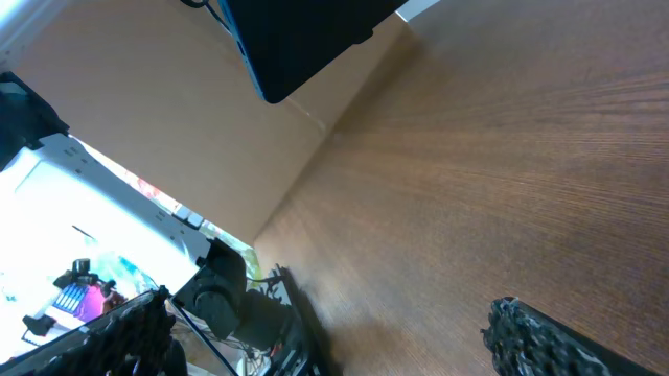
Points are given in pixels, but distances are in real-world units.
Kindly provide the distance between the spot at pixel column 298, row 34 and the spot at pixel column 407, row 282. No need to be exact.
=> 0.26 meters
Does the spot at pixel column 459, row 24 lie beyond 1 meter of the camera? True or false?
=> False
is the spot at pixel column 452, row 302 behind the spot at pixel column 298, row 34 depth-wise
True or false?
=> True
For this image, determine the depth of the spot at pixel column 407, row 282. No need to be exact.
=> 0.34 meters
